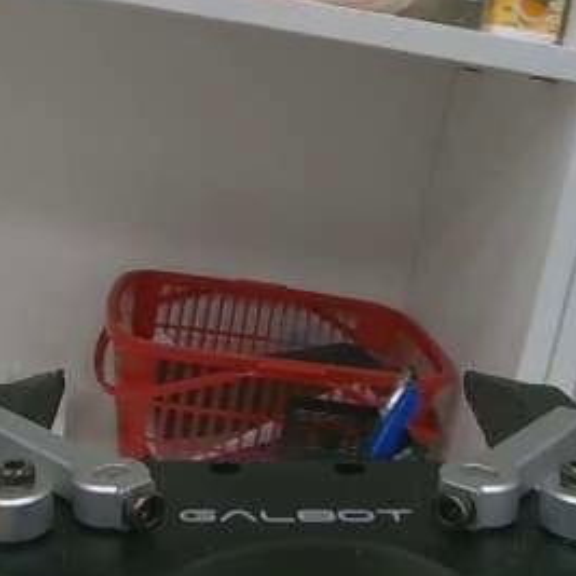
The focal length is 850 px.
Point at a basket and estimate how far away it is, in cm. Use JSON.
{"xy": [199, 376], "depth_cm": 56.1}
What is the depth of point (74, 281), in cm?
73.3
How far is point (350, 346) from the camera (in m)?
0.73
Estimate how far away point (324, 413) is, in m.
0.53
